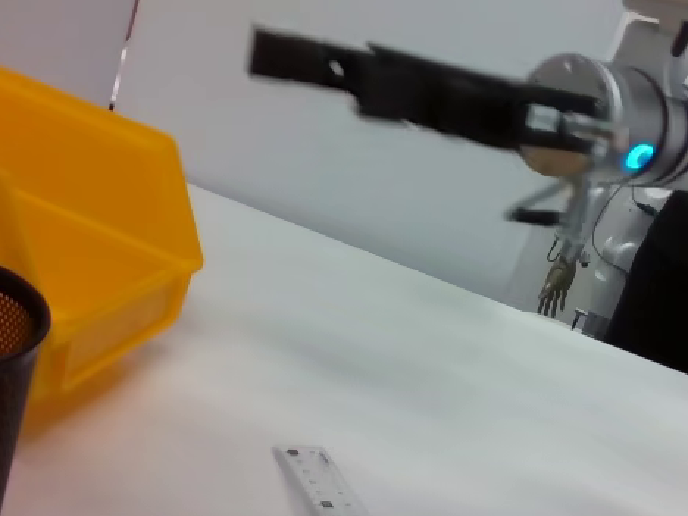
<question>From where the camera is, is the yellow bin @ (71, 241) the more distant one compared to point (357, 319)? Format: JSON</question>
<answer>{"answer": false}</answer>
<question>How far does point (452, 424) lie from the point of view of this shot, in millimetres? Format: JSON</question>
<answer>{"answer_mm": 540}</answer>
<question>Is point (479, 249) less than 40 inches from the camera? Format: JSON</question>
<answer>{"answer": true}</answer>
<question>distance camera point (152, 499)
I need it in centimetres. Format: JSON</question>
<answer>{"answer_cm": 38.9}</answer>
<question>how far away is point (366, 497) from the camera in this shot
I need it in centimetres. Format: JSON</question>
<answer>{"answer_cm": 43.8}</answer>
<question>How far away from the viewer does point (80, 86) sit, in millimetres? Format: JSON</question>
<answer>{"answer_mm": 762}</answer>
